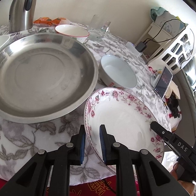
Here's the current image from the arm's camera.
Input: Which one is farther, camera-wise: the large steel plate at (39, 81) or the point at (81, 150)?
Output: the large steel plate at (39, 81)
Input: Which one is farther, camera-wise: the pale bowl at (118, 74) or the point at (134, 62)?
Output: the point at (134, 62)
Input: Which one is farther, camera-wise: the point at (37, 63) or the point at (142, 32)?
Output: the point at (142, 32)
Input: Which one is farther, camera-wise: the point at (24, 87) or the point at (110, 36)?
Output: the point at (110, 36)
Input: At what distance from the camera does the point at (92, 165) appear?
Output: 0.139 m
